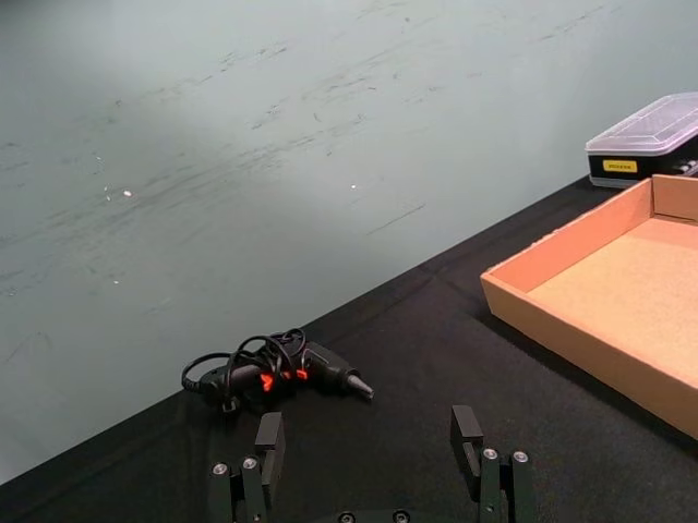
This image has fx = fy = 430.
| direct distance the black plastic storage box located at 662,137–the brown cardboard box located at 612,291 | 20.9cm. |
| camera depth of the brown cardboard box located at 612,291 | 33.1cm. |
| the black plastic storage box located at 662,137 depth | 43.0cm. |
